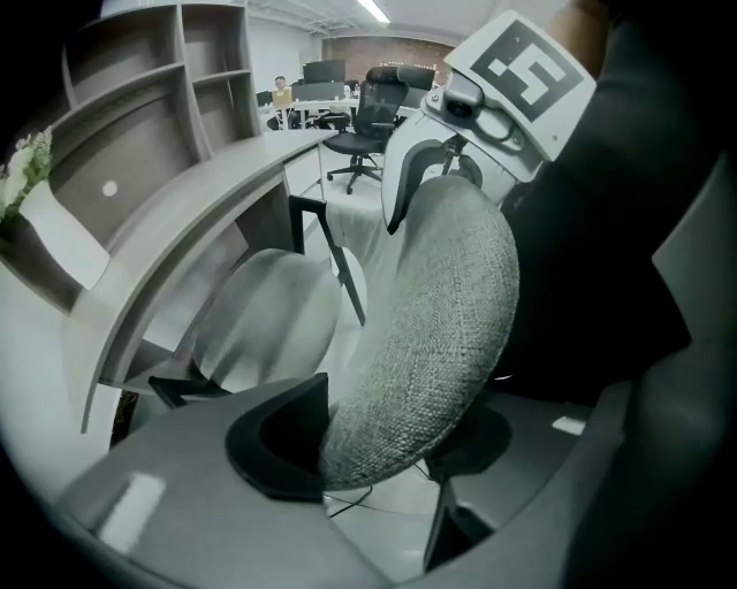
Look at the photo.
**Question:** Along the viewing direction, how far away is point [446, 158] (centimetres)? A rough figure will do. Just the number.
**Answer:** 12

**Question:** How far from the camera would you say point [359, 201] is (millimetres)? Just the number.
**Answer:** 1327

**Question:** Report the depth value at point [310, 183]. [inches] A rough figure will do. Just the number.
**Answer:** 20

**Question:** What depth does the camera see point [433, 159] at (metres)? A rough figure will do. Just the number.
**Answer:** 0.12

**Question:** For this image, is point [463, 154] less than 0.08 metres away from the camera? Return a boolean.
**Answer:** false

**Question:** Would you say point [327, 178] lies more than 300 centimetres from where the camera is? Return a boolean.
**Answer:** false

